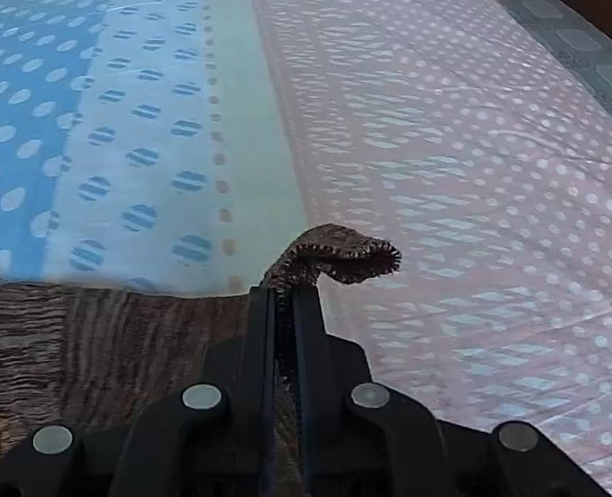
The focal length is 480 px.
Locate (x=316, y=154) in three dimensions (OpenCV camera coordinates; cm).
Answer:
(0.9, -8.4, 42.2)

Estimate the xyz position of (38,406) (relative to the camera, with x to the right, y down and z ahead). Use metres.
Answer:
(-0.175, 0.112, 0.275)

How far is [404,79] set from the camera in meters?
0.488

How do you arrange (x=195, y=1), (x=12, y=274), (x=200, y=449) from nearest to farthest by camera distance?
1. (x=200, y=449)
2. (x=12, y=274)
3. (x=195, y=1)

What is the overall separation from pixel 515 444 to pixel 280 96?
1.463 feet

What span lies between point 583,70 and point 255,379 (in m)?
1.906

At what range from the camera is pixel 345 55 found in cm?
51.7

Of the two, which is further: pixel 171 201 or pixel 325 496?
pixel 171 201

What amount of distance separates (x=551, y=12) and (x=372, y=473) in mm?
2342

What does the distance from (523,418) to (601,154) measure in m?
0.289

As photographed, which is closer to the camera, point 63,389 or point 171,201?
point 63,389

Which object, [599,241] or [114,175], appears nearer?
[599,241]

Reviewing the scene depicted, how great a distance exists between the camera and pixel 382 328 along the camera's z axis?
322 mm

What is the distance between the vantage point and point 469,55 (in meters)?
0.517

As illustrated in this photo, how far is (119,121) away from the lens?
0.452m

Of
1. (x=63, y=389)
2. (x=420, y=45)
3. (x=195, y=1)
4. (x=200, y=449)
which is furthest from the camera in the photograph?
(x=195, y=1)

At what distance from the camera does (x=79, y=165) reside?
1.359 ft

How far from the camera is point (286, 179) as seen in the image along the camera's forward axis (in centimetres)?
40.3

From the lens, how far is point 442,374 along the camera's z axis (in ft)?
0.984

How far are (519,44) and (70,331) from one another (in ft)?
1.961

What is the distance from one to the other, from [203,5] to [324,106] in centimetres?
29.3

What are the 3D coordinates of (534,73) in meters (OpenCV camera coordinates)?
(0.277, -0.198, 0.500)

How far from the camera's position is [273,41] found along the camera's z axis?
1.756ft
